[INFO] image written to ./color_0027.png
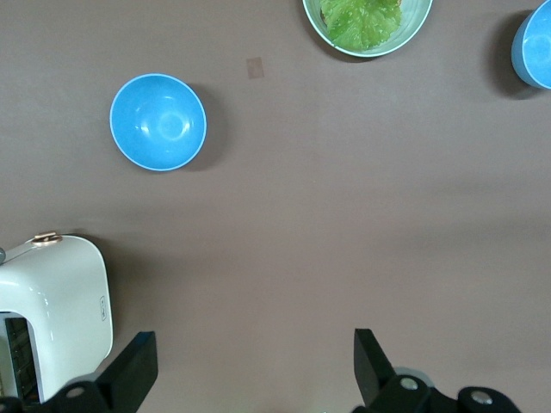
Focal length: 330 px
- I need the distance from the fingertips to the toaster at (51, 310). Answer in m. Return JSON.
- {"estimate_m": 0.381}
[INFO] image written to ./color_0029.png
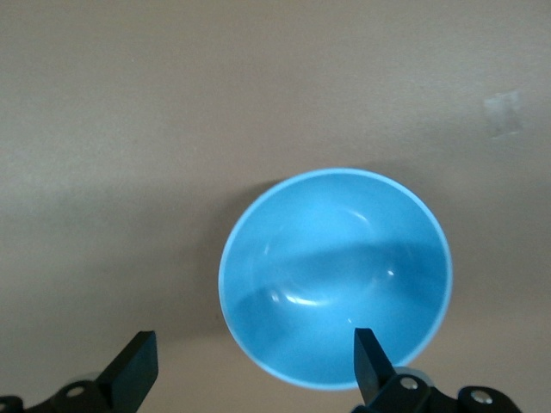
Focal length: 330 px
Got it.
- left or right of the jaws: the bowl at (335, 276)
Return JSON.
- {"estimate": "right"}
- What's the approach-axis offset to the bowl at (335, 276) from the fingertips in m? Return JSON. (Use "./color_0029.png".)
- {"estimate_m": 0.070}
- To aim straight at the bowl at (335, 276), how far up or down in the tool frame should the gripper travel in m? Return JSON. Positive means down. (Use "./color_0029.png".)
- {"down_m": -0.010}
